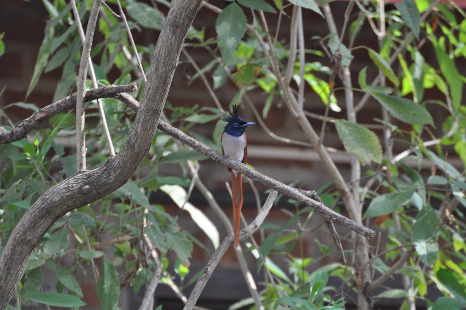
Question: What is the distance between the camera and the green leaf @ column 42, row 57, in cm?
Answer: Maybe 109.7 centimeters.

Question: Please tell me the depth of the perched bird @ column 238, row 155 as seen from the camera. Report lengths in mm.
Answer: Close to 1230 millimeters.

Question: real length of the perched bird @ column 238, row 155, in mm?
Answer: 222 millimeters, roughly.

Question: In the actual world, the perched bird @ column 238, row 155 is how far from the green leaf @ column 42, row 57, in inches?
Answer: It comes to 13.5 inches.

